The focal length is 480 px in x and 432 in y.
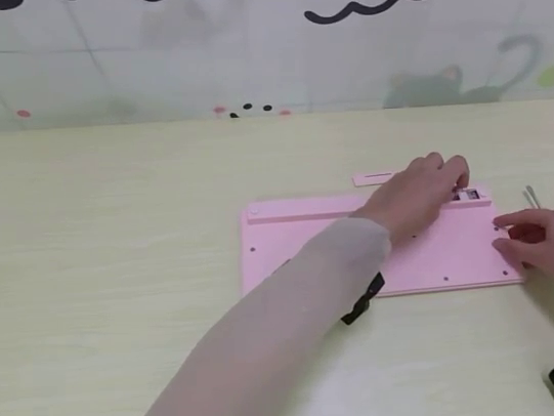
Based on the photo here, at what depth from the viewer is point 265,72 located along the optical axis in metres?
0.544

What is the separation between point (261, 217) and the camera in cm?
50.4

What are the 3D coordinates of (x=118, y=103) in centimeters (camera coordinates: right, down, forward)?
(-18.7, -13.8, 57.6)

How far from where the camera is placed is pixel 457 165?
1.480 feet

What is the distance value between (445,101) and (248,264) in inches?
14.01

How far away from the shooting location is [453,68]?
0.552m

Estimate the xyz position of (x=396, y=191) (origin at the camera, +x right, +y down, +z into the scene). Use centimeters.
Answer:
(10.9, -1.6, 42.8)

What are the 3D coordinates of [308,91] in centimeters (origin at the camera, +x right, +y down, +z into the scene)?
(4.0, -16.4, 58.7)

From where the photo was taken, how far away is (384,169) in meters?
0.555

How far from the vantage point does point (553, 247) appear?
414 mm

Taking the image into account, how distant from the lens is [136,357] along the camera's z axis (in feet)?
1.390

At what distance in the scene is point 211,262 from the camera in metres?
0.489

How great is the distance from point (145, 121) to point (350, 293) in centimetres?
38.3

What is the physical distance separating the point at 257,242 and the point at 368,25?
28.1 cm

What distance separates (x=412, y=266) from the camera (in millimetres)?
469
